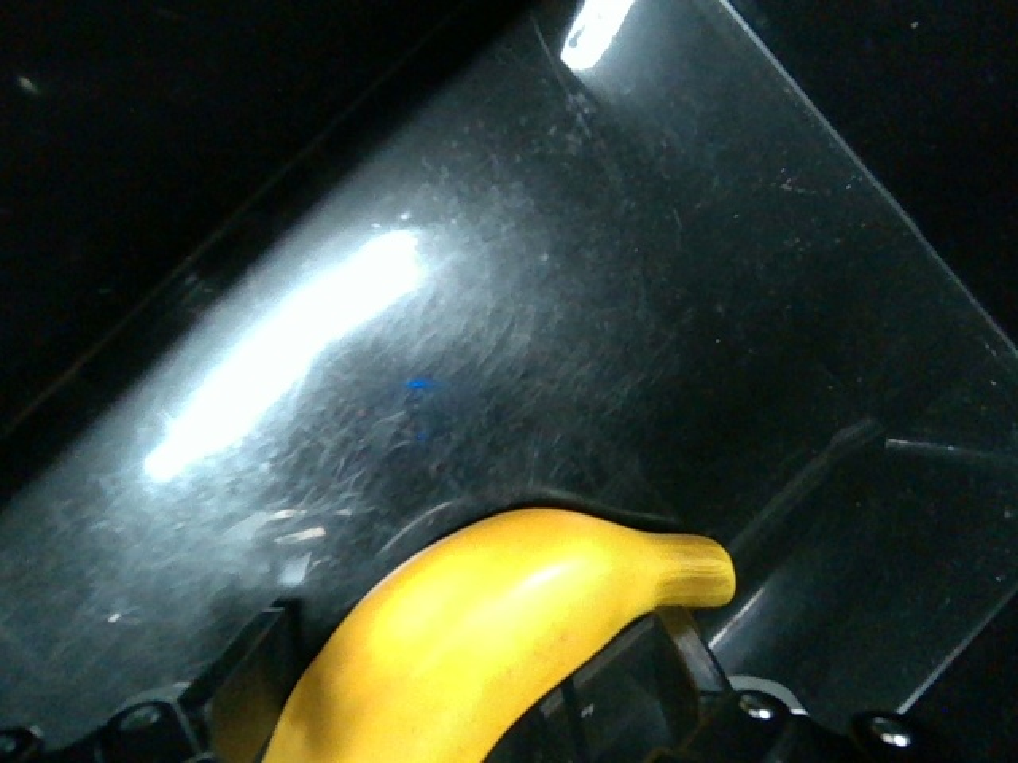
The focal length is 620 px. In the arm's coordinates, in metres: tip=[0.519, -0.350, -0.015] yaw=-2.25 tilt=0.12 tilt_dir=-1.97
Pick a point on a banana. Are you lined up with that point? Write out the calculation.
Banana: pixel (482, 620)
Going straight down, the gripper lands at: (475, 621)
Error right in the image ≈ 0.001 m
Error up in the image ≈ 0.013 m
Image right, in the arm's axes = (cos(yaw), sin(yaw)) = (cos(-2.25), sin(-2.25)) = (-0.628, -0.778)
Image up, in the arm's axes = (-sin(yaw), cos(yaw)) = (0.778, -0.628)
Move = error right × image right + error up × image up = 0.001 × (-0.628, -0.778) + 0.013 × (0.778, -0.628) = (0.009, -0.009) m
Target = tip + move = (0.519, -0.350) + (0.009, -0.009) = (0.528, -0.359) m
Distance to move = √(0.009² + (-0.009)²) = 0.013 m
Lined up (within 0.02 m)? 0.013 < 0.02, so yes
